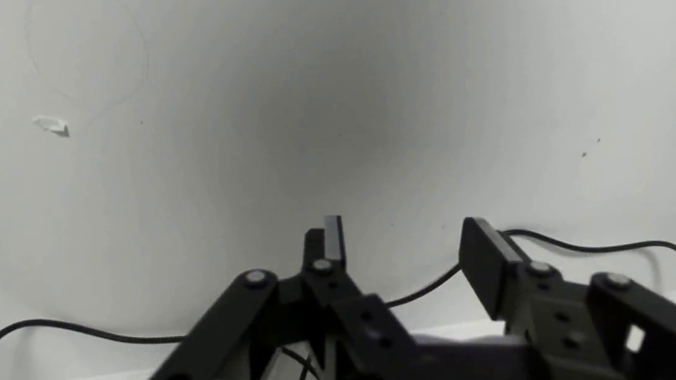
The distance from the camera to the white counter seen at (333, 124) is 372 mm.
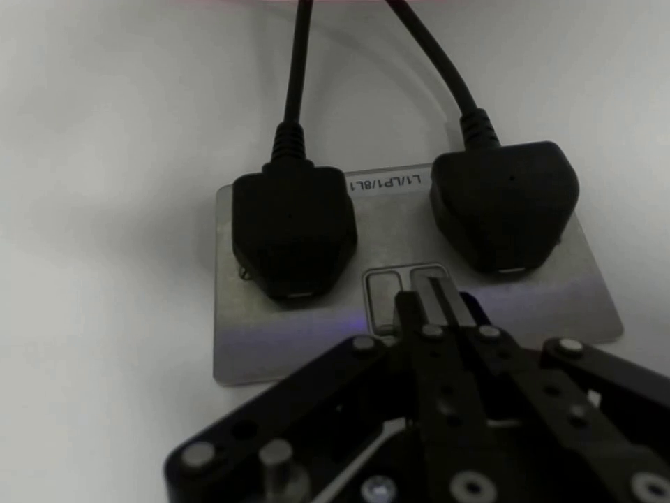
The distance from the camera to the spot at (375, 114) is 227 mm.
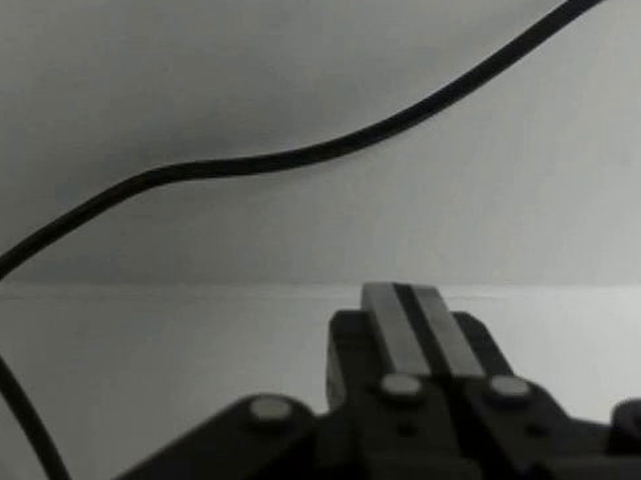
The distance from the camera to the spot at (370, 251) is 392 mm.
